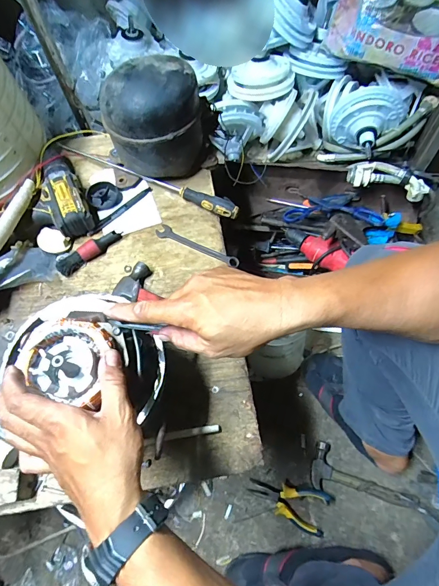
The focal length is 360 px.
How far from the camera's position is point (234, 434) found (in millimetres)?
482

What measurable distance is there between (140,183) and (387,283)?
1.596ft

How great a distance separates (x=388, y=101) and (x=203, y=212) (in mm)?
445

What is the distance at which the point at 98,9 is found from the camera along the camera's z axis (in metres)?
0.93

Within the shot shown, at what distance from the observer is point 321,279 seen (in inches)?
12.95

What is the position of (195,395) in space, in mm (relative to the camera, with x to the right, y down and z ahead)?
(-33, 143, 502)

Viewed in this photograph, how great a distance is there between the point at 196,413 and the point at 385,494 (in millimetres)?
478

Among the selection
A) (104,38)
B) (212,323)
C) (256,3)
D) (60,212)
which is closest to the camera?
(212,323)

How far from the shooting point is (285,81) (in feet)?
2.55

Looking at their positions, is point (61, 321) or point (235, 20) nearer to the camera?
point (61, 321)

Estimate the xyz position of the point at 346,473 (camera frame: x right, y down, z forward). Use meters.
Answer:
(0.258, 0.367, 0.734)

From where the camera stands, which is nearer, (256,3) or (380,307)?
(380,307)

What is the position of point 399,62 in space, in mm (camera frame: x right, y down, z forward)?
(346, -440, 690)

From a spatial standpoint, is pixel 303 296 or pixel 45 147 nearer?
pixel 303 296

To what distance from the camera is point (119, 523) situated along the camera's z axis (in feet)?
0.89

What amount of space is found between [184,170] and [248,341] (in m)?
0.43

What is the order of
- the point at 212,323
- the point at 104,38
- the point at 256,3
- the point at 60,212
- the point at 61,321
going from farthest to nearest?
the point at 104,38 > the point at 256,3 > the point at 60,212 > the point at 61,321 > the point at 212,323

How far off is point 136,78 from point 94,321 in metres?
0.38

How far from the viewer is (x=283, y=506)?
2.303 ft

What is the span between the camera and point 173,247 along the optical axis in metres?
0.61

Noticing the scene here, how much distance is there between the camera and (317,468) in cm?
72.4

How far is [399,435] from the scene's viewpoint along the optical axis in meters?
0.62

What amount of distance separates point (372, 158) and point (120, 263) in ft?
1.86
